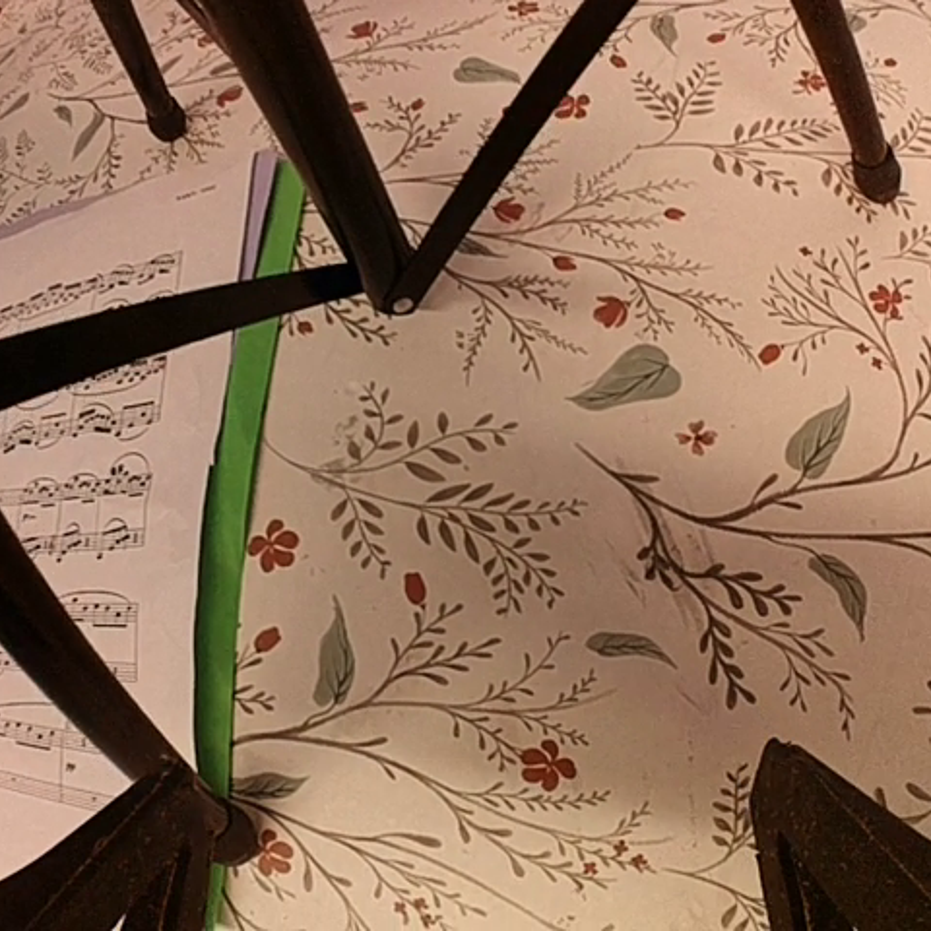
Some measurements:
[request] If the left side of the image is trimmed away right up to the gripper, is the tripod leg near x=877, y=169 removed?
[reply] no
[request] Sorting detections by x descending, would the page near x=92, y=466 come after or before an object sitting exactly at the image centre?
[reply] after
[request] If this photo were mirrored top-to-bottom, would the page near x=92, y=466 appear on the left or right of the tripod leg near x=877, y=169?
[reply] left
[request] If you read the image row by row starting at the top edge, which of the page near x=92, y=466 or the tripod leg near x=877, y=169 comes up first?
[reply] the tripod leg
